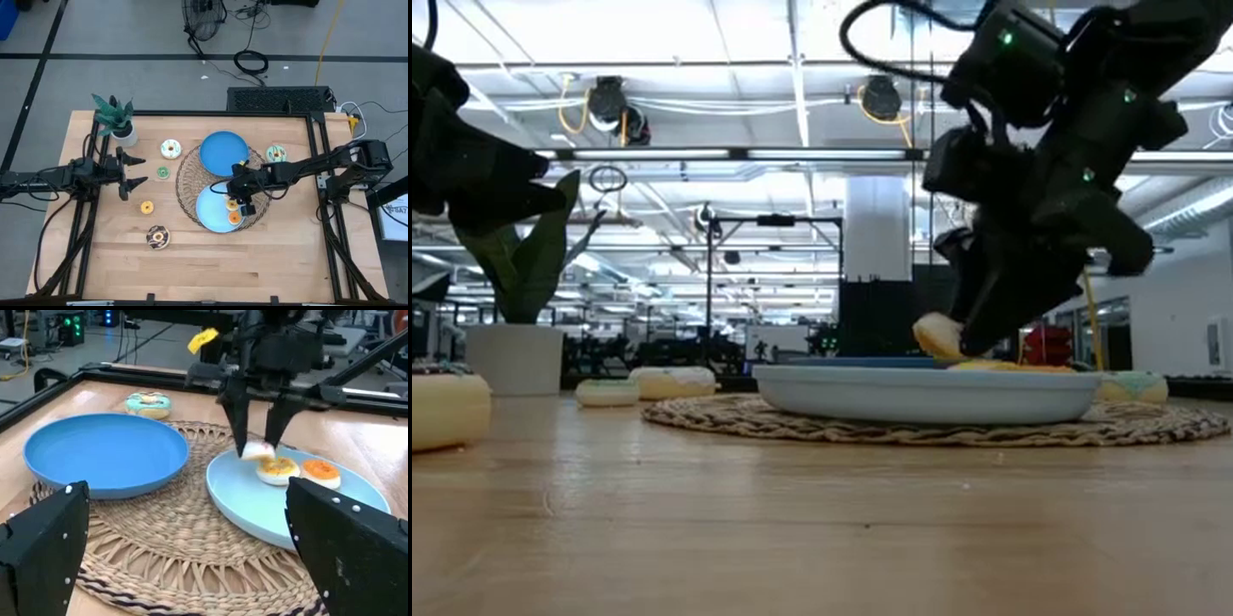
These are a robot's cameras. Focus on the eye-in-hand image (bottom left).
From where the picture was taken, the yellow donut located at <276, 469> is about forty centimetres away.
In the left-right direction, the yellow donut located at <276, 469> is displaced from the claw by thirteen centimetres to the right.
